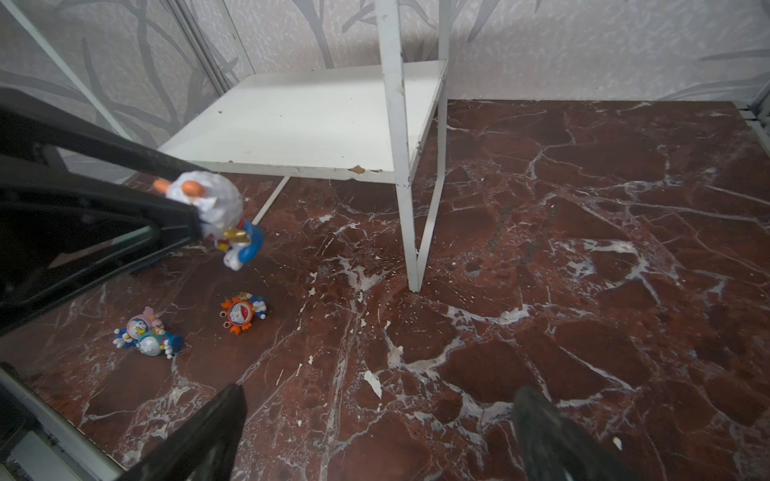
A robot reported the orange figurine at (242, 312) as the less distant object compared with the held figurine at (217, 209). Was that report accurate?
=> no
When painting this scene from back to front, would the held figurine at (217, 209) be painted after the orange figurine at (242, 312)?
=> yes
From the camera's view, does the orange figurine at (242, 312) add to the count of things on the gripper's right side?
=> no
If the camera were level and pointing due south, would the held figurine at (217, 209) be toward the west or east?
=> east
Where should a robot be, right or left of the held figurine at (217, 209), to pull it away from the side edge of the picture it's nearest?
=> right
